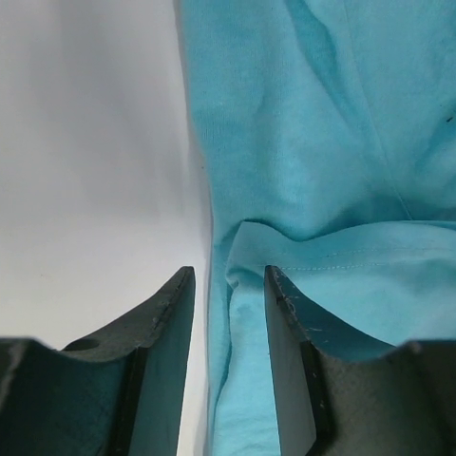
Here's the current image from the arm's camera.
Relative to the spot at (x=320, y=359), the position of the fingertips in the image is higher.
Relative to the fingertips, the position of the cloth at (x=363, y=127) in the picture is higher.
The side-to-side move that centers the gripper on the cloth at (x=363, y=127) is 6.0 centimetres to the right.
